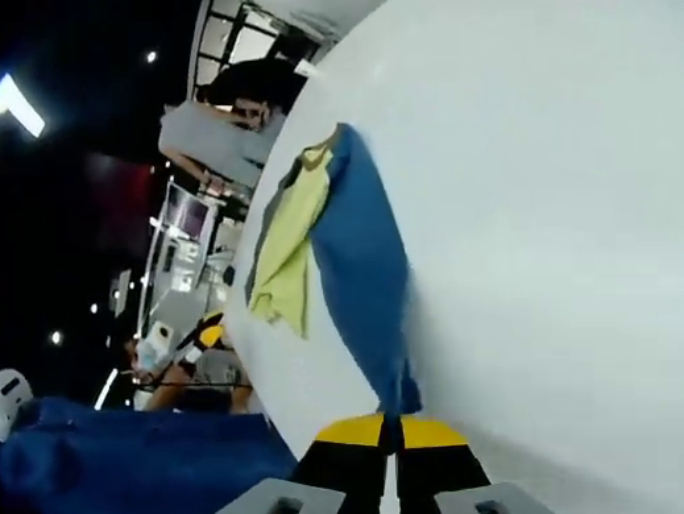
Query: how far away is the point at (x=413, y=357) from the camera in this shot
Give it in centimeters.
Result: 18.4 centimeters
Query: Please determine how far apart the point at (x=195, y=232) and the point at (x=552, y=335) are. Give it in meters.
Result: 1.399 meters
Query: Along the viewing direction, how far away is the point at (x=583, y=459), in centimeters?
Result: 6.6 centimeters
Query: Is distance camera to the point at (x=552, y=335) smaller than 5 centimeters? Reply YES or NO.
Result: NO
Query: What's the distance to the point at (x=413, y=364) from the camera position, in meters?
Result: 0.182 meters
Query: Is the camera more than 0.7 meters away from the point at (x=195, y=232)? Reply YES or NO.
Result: YES
